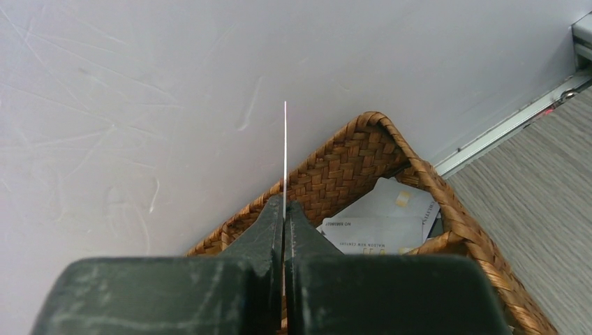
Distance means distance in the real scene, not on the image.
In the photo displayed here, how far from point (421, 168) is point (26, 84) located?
0.204 metres

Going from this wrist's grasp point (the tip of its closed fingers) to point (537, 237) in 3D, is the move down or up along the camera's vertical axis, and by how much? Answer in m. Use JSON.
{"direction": "down", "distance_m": 0.020}

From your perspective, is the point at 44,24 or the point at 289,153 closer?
the point at 44,24

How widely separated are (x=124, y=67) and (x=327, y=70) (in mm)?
114

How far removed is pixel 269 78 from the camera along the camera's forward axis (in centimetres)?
18.2

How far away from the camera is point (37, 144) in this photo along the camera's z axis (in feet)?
0.579

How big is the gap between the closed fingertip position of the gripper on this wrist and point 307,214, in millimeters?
110

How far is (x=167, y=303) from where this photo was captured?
31 mm

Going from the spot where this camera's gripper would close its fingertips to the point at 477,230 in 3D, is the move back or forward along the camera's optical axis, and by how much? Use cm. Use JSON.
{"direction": "back", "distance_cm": 1.9}

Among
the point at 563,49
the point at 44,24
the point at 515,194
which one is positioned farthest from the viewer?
the point at 563,49

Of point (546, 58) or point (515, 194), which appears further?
point (546, 58)

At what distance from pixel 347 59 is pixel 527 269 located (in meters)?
0.159

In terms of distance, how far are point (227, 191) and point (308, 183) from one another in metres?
0.067

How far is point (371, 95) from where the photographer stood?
20.9 centimetres

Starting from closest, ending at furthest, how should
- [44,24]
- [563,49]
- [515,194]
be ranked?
[44,24] → [515,194] → [563,49]

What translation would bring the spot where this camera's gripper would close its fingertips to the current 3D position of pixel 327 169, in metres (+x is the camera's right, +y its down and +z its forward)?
(0.029, -0.020, 0.071)

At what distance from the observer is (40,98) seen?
6.23 inches

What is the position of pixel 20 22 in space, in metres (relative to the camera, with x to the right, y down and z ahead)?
(-0.122, -0.067, 0.134)

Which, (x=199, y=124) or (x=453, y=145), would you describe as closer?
(x=199, y=124)

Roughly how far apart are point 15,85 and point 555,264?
296 millimetres

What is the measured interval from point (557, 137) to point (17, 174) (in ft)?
1.103

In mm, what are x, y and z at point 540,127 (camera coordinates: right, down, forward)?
(160, -28, 192)

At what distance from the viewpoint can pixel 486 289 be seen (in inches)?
1.27

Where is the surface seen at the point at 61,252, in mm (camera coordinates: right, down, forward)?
(-191, 68, 247)

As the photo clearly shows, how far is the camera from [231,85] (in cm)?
18.0

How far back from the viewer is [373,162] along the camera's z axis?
0.227m

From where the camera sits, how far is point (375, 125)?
0.635 feet
